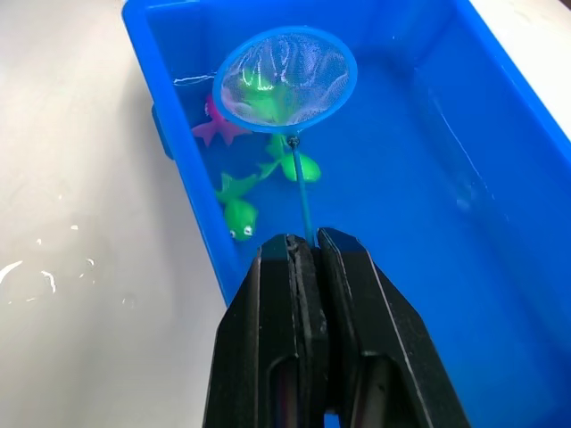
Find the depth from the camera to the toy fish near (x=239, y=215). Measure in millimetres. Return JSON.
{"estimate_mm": 189}

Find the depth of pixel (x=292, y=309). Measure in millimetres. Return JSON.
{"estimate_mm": 61}

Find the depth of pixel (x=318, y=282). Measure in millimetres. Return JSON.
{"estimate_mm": 71}

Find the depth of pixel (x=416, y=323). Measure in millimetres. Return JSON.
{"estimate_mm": 61}

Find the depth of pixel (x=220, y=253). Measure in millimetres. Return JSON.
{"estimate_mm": 127}

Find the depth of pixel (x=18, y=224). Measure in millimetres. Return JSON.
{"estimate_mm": 185}

